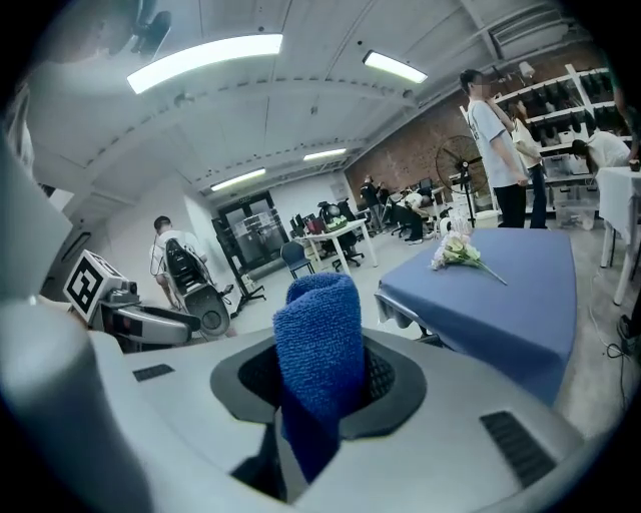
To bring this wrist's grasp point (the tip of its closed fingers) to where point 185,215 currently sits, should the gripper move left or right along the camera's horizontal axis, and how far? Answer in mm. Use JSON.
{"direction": "left", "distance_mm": 2367}

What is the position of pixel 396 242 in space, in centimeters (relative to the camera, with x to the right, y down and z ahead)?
(155.2, -20.4, 294.8)

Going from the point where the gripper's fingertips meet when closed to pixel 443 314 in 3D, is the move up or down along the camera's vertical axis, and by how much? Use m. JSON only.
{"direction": "down", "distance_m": 0.108}

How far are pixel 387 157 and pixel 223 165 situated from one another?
4266 mm

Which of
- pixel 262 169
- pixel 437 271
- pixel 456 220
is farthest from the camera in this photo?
pixel 262 169

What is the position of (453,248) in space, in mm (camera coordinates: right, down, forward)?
(469, -14, 439)

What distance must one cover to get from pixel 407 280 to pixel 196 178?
4053 millimetres

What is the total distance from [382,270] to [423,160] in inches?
120.38

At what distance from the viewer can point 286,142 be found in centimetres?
295.1

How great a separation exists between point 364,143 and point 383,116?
4.010 ft

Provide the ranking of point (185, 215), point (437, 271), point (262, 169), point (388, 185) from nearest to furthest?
1. point (437, 271)
2. point (185, 215)
3. point (262, 169)
4. point (388, 185)

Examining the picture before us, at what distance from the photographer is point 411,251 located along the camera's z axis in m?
2.243

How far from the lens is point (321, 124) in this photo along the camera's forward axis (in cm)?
268.3

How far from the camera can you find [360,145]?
404.7 centimetres

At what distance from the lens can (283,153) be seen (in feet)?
10.871

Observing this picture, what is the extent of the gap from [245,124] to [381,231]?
13.363 ft

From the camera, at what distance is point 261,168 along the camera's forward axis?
2905mm

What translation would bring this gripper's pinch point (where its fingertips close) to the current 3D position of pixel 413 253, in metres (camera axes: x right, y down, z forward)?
(1.441, -0.035, 2.047)

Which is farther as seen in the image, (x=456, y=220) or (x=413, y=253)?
(x=413, y=253)

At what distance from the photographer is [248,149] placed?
2606 millimetres

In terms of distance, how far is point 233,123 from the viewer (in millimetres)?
1718

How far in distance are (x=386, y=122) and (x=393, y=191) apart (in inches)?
78.03

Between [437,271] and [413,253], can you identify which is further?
[413,253]

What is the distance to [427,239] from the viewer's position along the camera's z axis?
2.408 meters

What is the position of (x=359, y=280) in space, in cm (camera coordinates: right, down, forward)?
(54.1, 38.8, 210.3)

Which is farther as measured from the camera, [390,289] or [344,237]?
[344,237]

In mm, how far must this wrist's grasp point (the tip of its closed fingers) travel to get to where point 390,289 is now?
498
